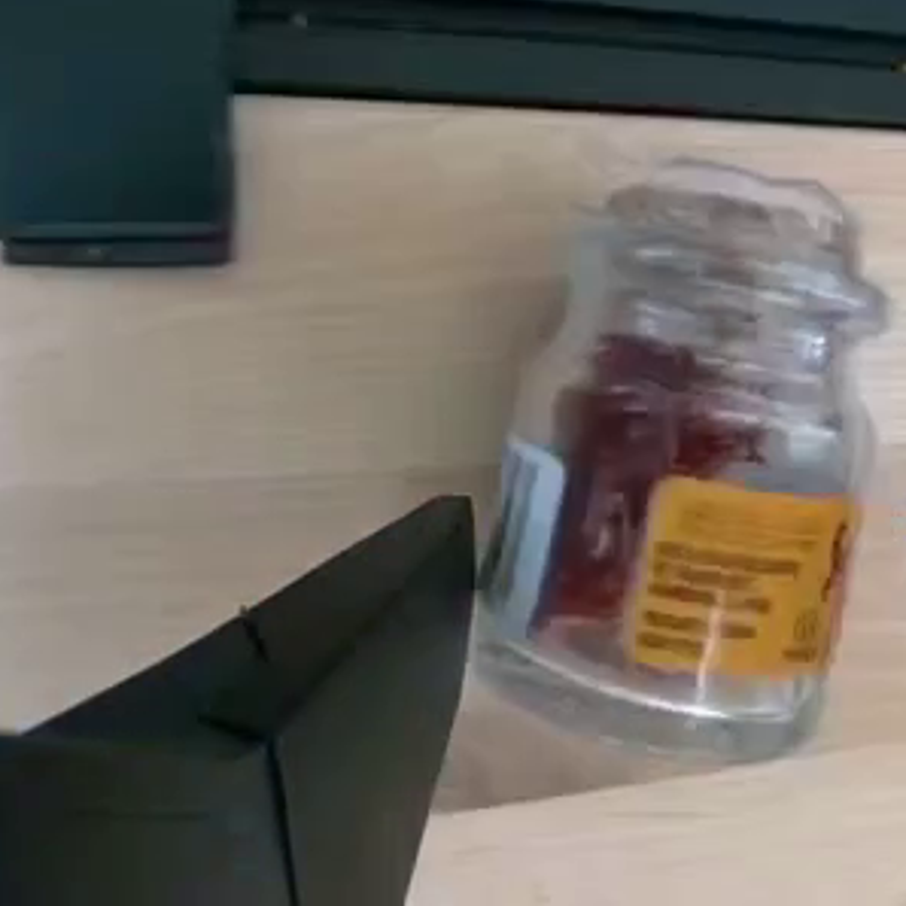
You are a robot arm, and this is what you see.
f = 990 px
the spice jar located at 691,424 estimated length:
6.1 cm
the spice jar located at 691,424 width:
3.7 cm
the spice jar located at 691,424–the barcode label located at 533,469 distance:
1.7 cm
